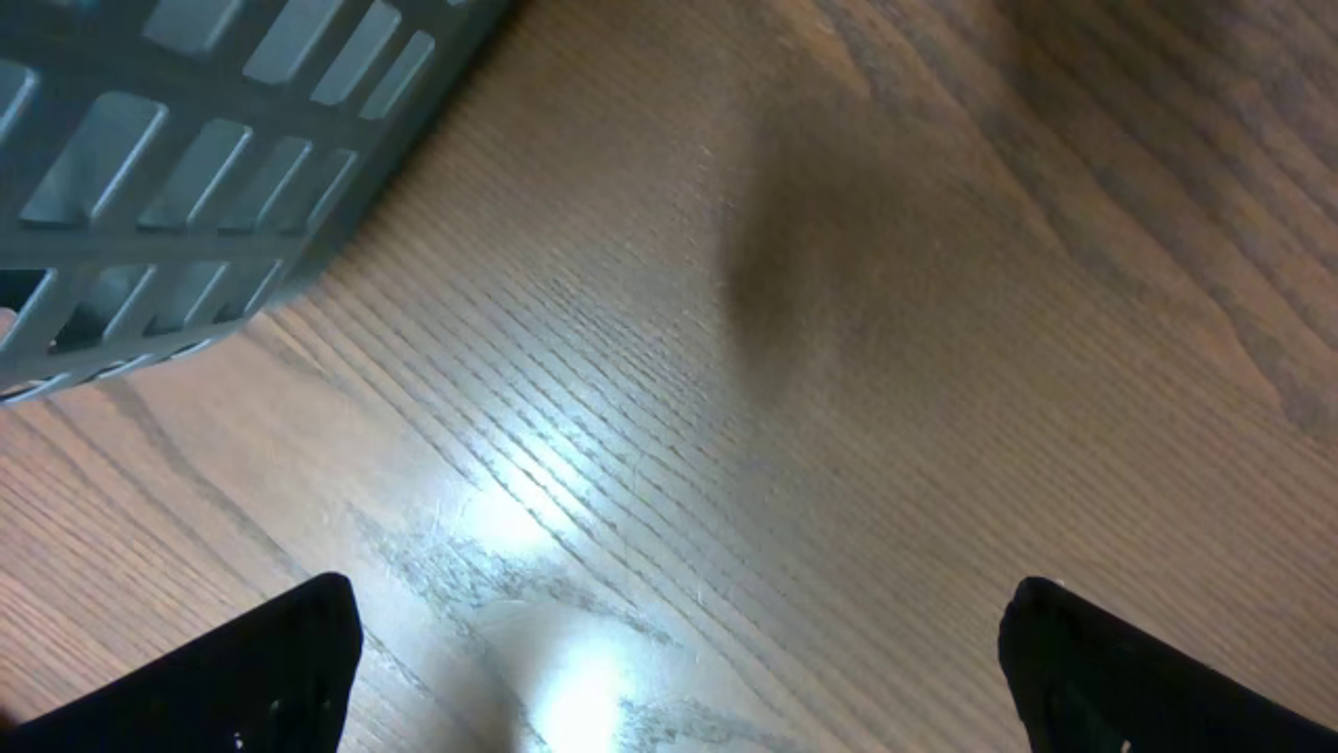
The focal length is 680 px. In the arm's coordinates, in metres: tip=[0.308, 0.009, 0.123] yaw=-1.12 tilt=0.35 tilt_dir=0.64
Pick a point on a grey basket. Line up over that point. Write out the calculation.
Grey basket: at (212, 118)
Spot straight below the gripper: (701, 434)
Gap right in the image ≈ -0.089 m
Gap up in the image ≈ 0.078 m
Image right, in the arm's axes = (cos(yaw), sin(yaw)) = (cos(-1.12), sin(-1.12)) = (0.436, -0.900)
Image up, in the arm's axes = (-sin(yaw), cos(yaw)) = (0.900, 0.436)
Move = gap right × image right + gap up × image up = -0.089 × (0.436, -0.900) + 0.078 × (0.900, 0.436) = (0.031, 0.114) m
Target = tip + move = (0.308, 0.009) + (0.031, 0.114) = (0.339, 0.123) m
Length of the move = √(0.031² + 0.114²) = 0.118 m
Lined up to begin with (within 0.02 m)? 0.118 ≥ 0.02, so no
